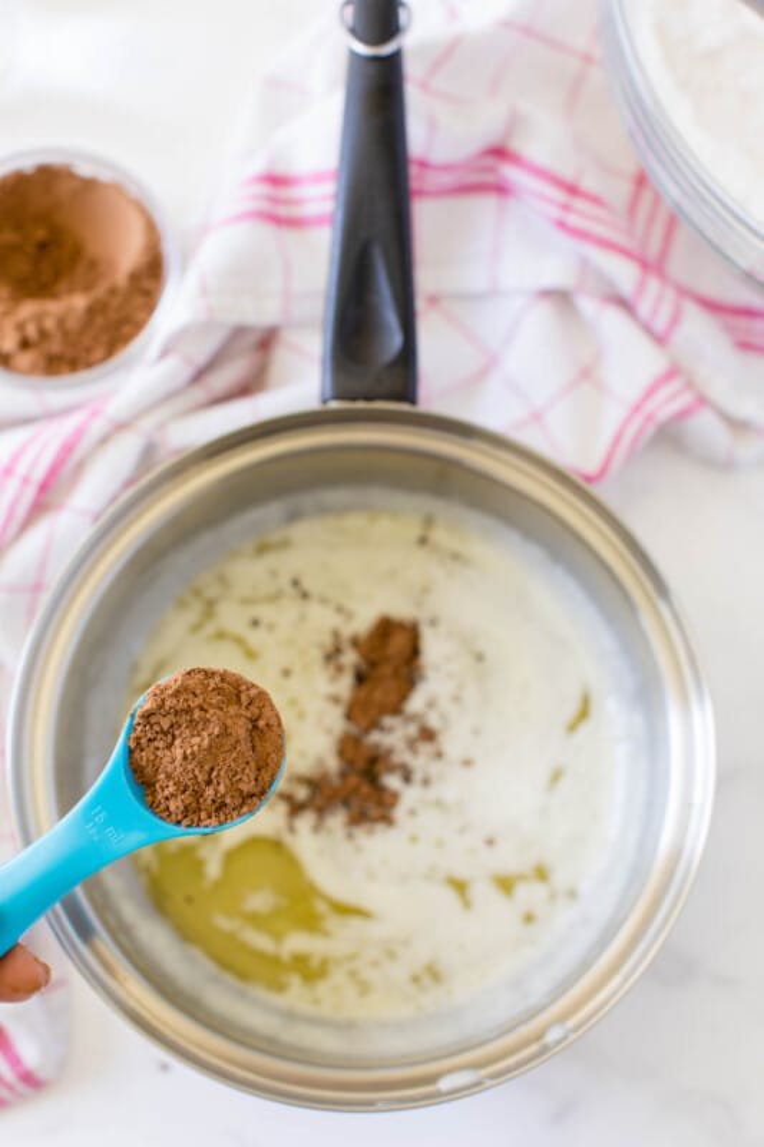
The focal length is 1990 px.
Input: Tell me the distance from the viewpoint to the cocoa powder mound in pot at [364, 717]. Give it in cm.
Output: 63.5 centimeters
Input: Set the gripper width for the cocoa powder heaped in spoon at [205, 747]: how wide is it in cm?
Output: 4.1 centimeters
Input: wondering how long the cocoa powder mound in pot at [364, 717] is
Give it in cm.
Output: 6.7 centimeters
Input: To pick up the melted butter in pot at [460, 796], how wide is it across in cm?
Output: 16.3 centimeters
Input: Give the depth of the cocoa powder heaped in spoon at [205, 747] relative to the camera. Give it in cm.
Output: 52.5 centimeters
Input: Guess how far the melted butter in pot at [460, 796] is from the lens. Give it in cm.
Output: 63.8 centimeters
